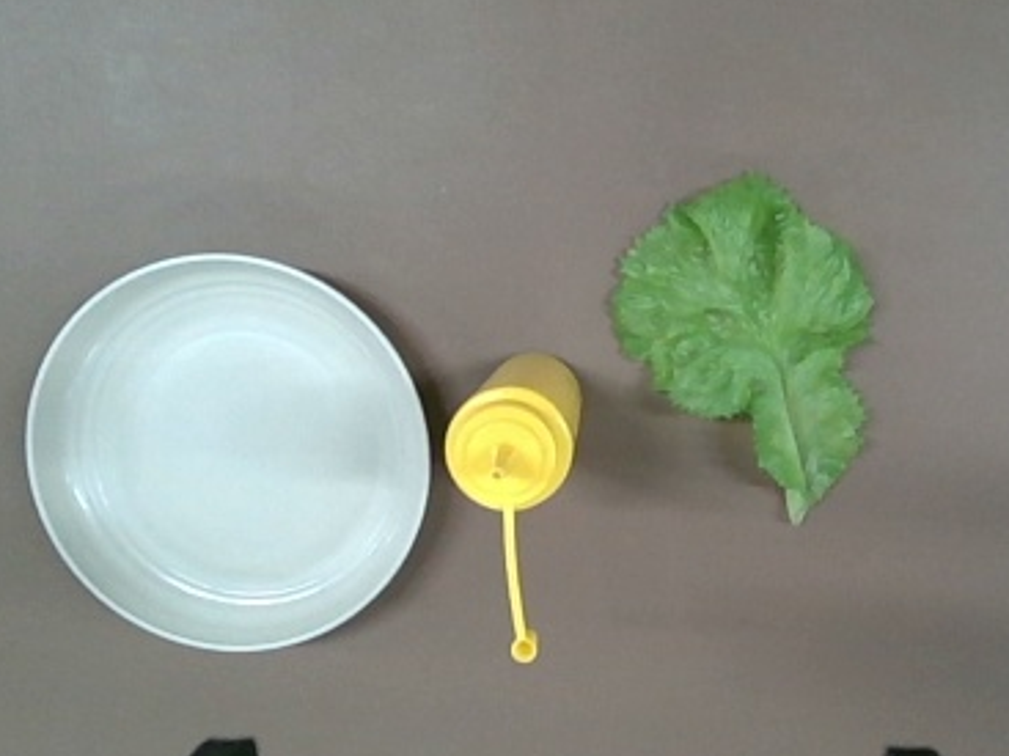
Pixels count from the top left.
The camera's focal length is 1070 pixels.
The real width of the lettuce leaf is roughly 14.1 cm.
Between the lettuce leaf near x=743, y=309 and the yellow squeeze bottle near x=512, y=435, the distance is 17.0 cm.
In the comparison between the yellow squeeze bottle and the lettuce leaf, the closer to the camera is the yellow squeeze bottle.
